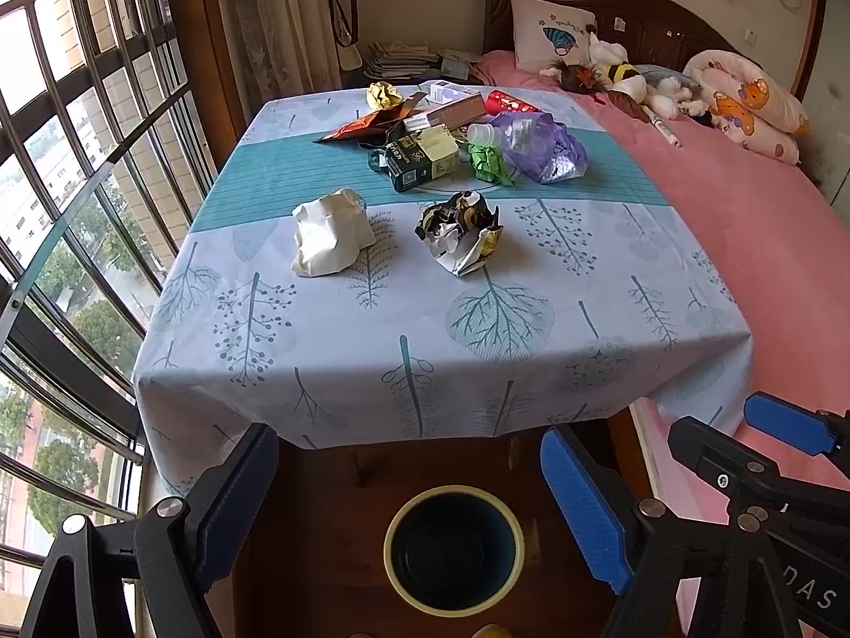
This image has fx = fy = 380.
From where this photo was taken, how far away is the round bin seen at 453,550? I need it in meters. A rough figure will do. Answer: 0.76 m from the camera.
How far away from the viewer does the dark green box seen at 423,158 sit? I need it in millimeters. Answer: Approximately 416 mm.
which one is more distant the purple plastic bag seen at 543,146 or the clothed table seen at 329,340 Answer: It would be the purple plastic bag.
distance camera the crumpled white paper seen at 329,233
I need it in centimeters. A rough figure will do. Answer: The camera is 33 cm from the crumpled white paper seen at 329,233.
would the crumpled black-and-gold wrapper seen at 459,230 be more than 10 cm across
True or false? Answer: False.
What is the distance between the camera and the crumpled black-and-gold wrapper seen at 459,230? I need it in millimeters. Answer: Roughly 333 mm.
